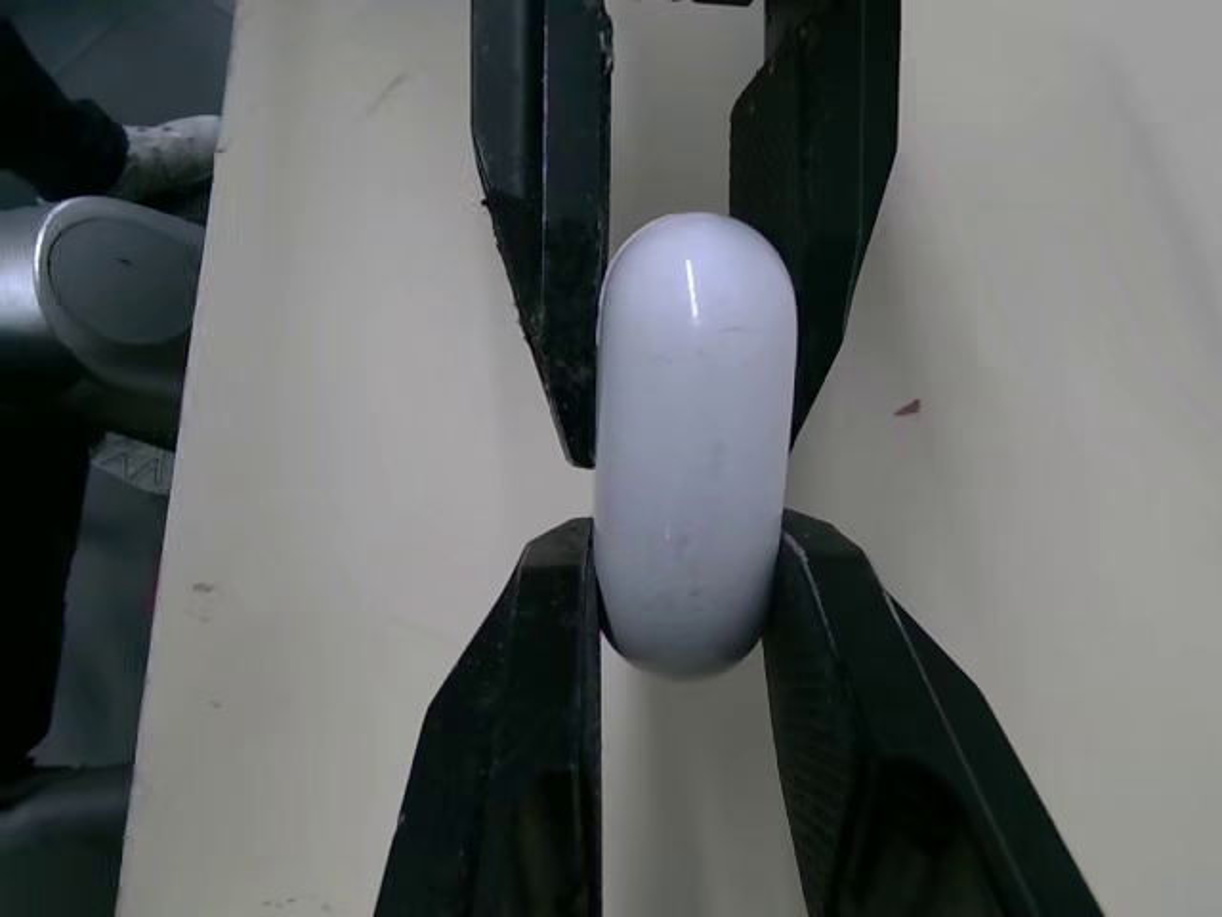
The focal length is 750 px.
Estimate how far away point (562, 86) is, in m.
0.081
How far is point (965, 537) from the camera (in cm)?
15.9
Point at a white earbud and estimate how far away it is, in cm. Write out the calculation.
Location: (697, 314)
Endpoints: (689, 675), (700, 215)
Apparent span = sqrt((700 - 689)^2 + (675 - 215)^2) = 460 px
Real span ≈ 4.9 cm
Depth = focal length * real span / apparent span = 750 * 4.9 / 460 = 8.0 cm
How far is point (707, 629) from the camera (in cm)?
7.7
